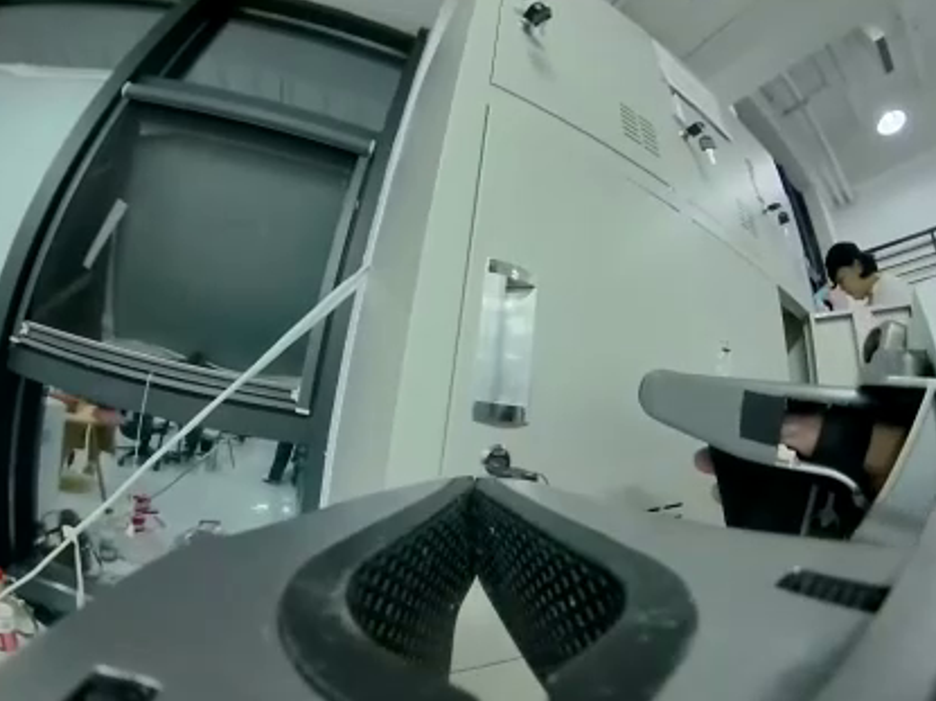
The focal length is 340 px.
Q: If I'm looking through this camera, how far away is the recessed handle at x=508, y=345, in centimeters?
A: approximately 21.9 centimeters
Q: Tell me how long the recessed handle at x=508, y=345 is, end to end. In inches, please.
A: approximately 4.1 inches
